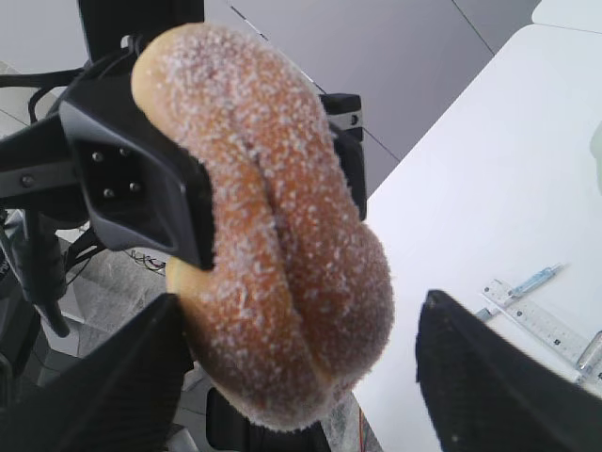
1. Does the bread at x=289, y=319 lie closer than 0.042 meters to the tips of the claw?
Yes
